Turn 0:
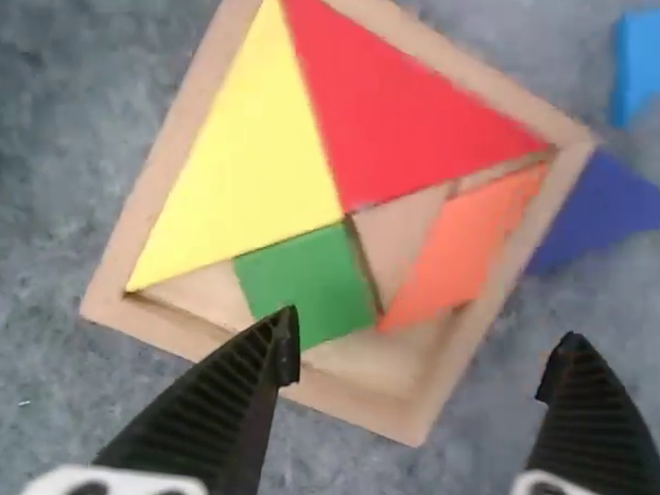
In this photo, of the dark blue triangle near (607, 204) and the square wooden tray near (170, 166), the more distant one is the dark blue triangle.
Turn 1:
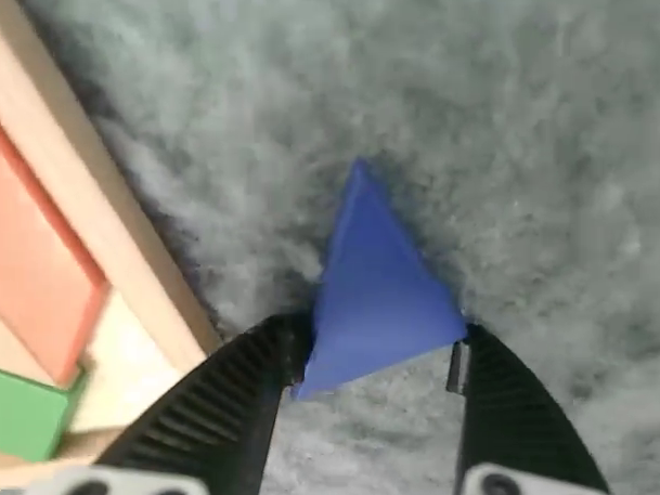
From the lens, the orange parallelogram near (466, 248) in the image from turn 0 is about 15.6 centimeters away.
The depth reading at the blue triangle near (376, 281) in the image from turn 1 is 10.0 centimeters.
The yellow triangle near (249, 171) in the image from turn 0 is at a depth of 14.1 centimeters.
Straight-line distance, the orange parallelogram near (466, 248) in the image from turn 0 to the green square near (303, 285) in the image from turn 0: 5.2 centimeters.
